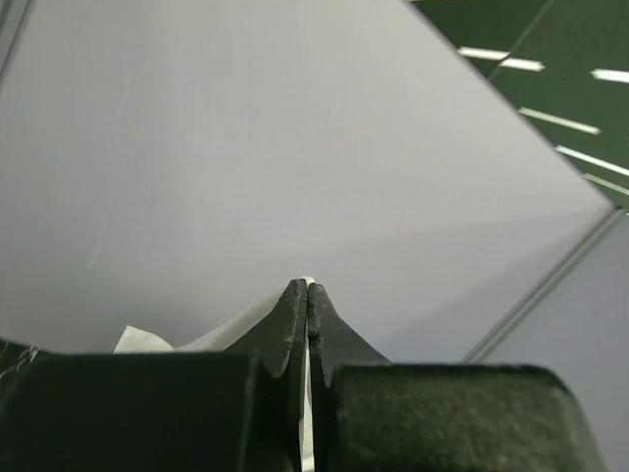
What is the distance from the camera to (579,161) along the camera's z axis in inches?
32.47

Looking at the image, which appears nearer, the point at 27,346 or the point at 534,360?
the point at 27,346

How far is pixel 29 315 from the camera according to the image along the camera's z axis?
0.758 m

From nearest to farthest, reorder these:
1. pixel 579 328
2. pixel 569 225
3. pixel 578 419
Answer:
pixel 578 419 < pixel 569 225 < pixel 579 328

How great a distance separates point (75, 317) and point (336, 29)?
2.398 ft

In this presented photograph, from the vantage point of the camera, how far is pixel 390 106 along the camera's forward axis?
701 mm

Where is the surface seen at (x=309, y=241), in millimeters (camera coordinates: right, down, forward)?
(-10, 10, 806)

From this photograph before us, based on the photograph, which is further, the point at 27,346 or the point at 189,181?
the point at 27,346

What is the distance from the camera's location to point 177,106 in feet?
2.060

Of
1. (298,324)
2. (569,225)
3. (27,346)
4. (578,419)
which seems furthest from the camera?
(569,225)

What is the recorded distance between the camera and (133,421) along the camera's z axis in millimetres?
31

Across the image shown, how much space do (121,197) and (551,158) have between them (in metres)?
0.860

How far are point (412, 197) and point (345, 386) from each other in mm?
800

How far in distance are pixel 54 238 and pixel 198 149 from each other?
0.307 metres

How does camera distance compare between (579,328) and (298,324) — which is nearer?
(298,324)

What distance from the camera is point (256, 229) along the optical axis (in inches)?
30.21

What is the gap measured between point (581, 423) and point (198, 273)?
31.52 inches

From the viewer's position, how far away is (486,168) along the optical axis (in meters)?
0.810

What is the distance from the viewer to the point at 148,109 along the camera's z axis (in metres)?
0.622

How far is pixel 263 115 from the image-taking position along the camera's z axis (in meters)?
0.663

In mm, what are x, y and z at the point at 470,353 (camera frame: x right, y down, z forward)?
(439, 332, 1096)

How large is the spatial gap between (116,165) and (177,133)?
11.7 cm

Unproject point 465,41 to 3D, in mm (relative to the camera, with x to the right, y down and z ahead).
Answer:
(265, -341, 686)
